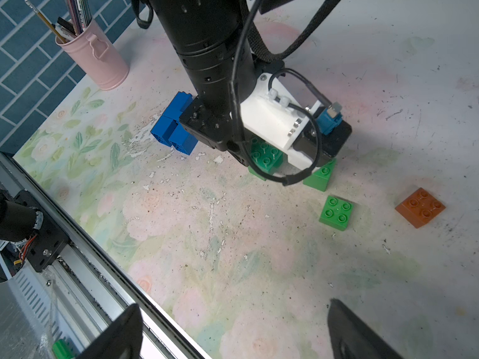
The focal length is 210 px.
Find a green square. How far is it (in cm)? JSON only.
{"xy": [336, 211], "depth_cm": 27.0}
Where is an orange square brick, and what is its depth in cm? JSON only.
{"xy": [420, 207], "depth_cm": 24.6}
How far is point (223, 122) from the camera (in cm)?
20.2
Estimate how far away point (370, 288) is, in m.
0.24
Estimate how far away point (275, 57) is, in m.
0.18
